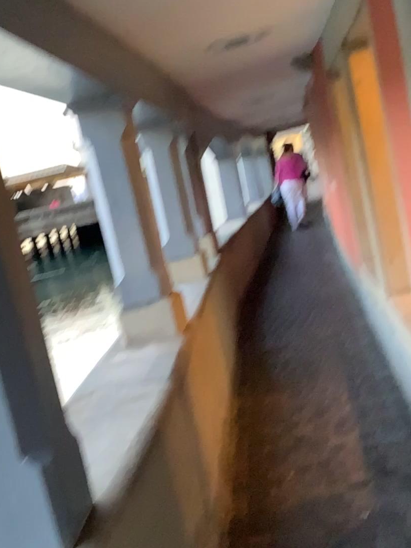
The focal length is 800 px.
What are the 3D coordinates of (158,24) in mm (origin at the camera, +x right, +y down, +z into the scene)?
(-199, -1048, 3476)

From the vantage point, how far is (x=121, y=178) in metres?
3.74

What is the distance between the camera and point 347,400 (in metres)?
4.30

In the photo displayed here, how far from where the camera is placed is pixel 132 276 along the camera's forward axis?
3.73 metres

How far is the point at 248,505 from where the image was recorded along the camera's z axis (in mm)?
3319

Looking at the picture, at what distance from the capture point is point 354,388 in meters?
4.47

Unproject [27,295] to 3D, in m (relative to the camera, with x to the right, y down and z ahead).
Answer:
(-0.38, 0.04, 1.68)

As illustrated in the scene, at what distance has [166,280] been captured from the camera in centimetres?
379

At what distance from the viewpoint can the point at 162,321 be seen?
3668 millimetres

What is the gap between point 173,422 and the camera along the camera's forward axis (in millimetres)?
2523

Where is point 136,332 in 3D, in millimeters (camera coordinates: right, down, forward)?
(-312, 263, 3608)

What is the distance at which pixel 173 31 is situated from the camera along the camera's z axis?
3.76 m
